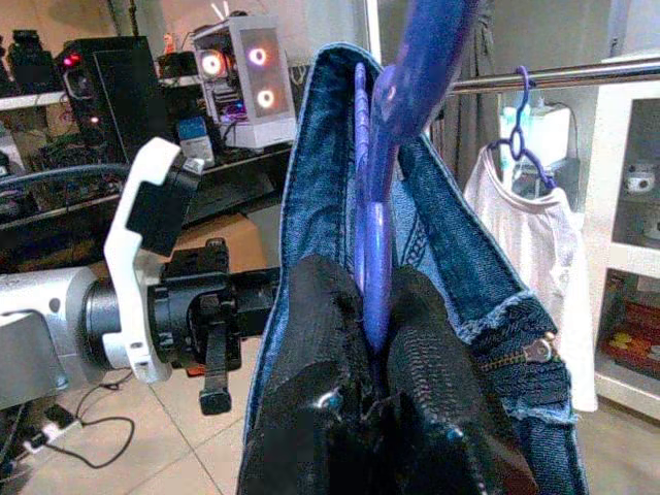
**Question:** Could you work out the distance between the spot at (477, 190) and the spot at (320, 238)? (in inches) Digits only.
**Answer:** 22.1

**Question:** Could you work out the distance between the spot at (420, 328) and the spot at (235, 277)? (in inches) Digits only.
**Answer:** 7.4

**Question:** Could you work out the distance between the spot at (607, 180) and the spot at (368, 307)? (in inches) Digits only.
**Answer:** 40.5

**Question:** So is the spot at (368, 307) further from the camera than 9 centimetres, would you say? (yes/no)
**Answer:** No.

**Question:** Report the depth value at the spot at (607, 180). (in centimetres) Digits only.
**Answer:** 89.4

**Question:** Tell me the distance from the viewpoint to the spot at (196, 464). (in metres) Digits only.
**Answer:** 1.041

